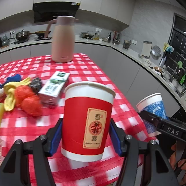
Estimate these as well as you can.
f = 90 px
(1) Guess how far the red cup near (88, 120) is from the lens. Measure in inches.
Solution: Roughly 3.4 in from the viewpoint.
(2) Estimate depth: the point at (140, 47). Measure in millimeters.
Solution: Its depth is about 1656 mm.
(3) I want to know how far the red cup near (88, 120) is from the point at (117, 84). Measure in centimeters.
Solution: I'd say 183.2 cm.
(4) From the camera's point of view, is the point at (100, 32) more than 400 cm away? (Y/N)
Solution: N
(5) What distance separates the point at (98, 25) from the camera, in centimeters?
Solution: It's 179.1 cm away.
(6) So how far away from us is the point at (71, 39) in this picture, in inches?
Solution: 14.9 in or so.
